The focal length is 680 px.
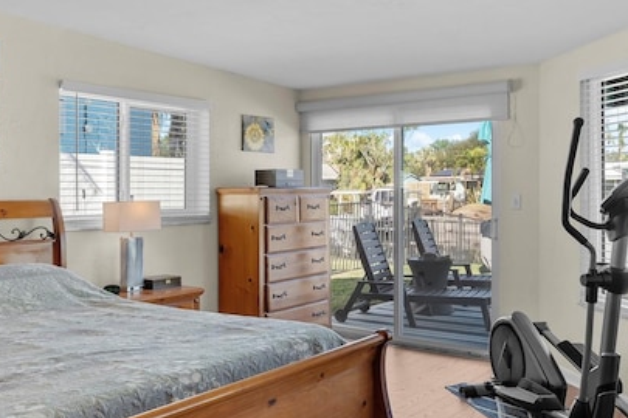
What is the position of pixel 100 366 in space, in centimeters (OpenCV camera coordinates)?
(-66, 48, 204)

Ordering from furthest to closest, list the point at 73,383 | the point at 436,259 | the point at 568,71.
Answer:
1. the point at 436,259
2. the point at 568,71
3. the point at 73,383

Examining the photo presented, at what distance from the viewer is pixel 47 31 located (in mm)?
4006

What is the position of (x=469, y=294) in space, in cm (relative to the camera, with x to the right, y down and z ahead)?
(122, 68, 536)

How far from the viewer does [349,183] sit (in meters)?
5.94

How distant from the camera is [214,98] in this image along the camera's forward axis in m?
5.22

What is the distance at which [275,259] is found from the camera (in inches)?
198

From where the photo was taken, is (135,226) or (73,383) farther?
(135,226)

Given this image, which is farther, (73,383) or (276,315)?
(276,315)

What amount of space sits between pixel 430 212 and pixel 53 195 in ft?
9.66

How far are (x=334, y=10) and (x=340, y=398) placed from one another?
2.18 metres

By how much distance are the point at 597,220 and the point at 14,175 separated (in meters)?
3.69

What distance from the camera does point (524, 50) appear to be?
15.0 feet

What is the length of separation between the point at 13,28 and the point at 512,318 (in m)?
3.35

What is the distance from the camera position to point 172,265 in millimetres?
4853

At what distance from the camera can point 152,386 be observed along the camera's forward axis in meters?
1.89

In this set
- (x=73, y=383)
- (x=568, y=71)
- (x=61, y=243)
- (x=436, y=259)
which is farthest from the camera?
(x=436, y=259)

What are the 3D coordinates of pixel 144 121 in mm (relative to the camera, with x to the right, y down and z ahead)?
(-1186, -614, 4706)

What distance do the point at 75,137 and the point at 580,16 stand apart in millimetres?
3062

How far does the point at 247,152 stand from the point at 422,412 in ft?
8.57

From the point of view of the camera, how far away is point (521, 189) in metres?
5.05

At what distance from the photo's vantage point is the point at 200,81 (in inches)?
201

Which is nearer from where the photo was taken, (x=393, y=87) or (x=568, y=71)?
(x=568, y=71)
